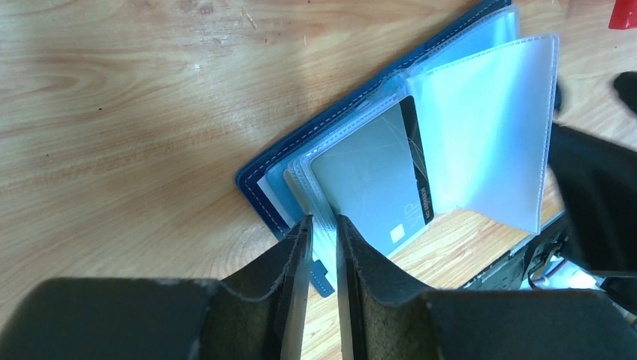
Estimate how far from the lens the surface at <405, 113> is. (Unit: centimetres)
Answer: 14.0 centimetres
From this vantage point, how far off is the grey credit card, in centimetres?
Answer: 14.9 centimetres
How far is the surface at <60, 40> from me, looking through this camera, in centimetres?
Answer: 7.9 centimetres
